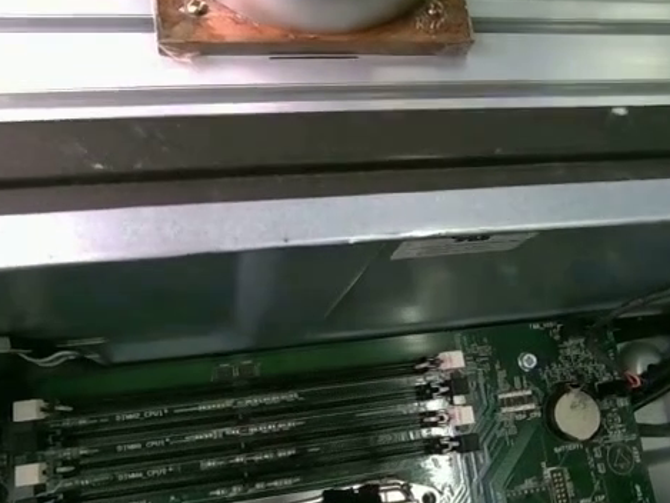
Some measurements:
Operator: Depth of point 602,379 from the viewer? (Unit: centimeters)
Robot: Approximately 23.8 centimeters.
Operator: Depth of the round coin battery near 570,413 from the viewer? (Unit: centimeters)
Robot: Approximately 22.4 centimeters.
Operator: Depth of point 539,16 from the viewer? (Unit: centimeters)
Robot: Approximately 32.1 centimeters.
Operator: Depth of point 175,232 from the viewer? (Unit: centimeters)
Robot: Approximately 7.0 centimeters.
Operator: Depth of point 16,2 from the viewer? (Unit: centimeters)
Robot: Approximately 26.4 centimeters.
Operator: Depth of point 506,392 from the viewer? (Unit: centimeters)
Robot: Approximately 22.7 centimeters.
